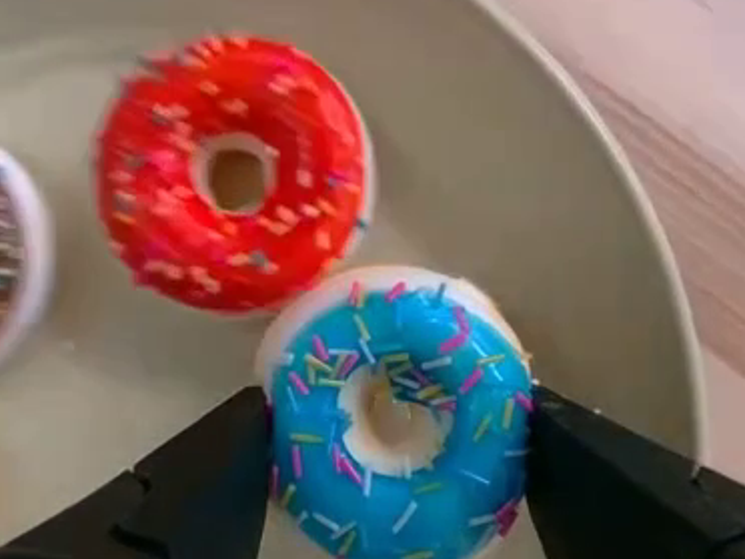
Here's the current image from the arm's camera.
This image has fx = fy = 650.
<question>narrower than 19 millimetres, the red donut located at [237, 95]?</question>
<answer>No.</answer>
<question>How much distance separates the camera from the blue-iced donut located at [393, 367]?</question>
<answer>Approx. 92 millimetres.</answer>
